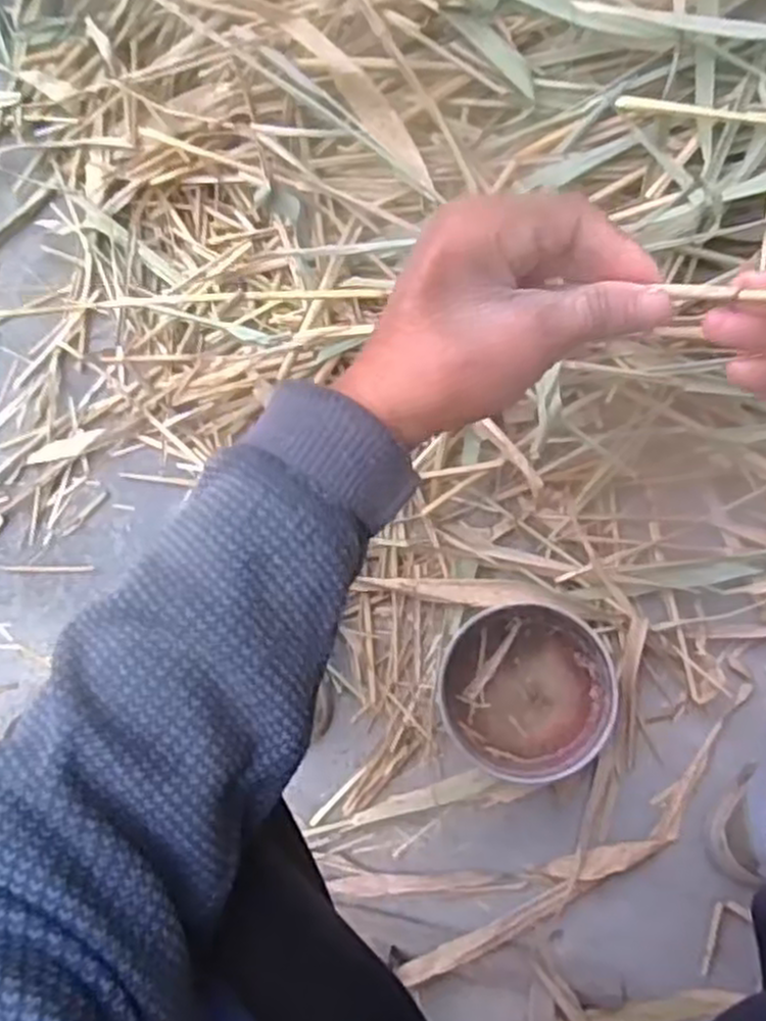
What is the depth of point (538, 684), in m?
0.74
